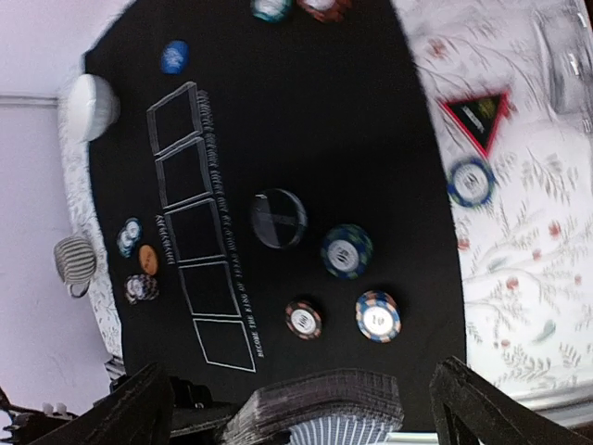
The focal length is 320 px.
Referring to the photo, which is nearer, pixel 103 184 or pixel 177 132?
pixel 177 132

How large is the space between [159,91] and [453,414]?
18.37 inches

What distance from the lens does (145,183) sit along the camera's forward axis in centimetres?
43.3

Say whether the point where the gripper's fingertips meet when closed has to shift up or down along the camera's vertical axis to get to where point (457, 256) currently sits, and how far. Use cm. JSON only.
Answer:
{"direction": "up", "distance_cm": 2.3}

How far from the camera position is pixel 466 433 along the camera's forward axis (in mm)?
74

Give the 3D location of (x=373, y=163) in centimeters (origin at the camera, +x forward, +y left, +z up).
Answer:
(26.4, -6.5, 4.9)

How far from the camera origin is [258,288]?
1.146ft

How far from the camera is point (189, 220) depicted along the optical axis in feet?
1.282

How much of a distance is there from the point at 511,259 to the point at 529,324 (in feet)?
0.208

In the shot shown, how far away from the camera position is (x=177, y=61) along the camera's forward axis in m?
0.365

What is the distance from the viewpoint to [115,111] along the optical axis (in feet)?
1.499

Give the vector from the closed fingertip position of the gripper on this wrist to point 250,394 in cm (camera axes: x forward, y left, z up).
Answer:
(29.5, 6.7, -18.8)

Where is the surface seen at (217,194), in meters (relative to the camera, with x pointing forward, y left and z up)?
(0.360, 0.094, 0.031)

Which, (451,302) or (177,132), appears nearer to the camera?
(451,302)

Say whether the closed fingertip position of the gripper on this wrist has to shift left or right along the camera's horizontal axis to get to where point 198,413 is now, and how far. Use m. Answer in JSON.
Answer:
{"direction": "left", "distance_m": 0.052}

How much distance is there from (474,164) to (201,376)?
18.21 inches

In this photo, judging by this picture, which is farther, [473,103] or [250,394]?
[250,394]

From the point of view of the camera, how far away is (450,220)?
23.8cm

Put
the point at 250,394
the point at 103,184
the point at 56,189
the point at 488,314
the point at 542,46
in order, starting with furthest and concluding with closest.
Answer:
the point at 56,189, the point at 103,184, the point at 250,394, the point at 488,314, the point at 542,46

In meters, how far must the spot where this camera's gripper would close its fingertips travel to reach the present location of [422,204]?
0.197

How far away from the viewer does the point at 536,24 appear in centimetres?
16.9

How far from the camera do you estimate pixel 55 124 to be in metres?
0.666

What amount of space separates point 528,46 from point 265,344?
1.330ft

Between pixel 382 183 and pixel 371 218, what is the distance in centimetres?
3.3

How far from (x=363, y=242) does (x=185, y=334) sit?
32.6 cm

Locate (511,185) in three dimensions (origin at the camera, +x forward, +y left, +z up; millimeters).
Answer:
(209, -168, 27)

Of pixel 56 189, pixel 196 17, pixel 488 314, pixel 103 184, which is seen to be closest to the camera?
pixel 488 314
